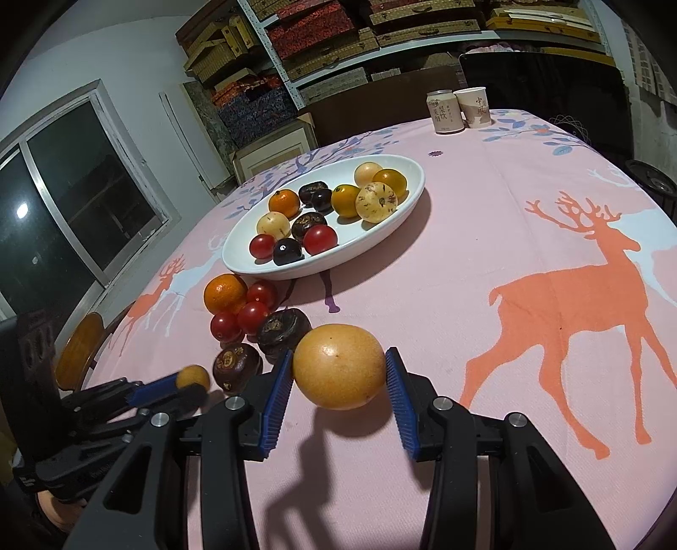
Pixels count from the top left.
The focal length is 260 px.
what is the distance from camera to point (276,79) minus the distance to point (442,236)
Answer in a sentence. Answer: I'd say 104.1 cm.
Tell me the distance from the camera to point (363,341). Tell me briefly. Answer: Maybe 11.5 cm.
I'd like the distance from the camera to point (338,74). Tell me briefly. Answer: Looks like 106.7 cm.
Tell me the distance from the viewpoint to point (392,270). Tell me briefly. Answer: 21.2 cm.
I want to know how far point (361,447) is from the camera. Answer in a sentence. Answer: Its depth is about 12.1 cm.
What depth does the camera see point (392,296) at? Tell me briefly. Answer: Looks like 19.2 cm.
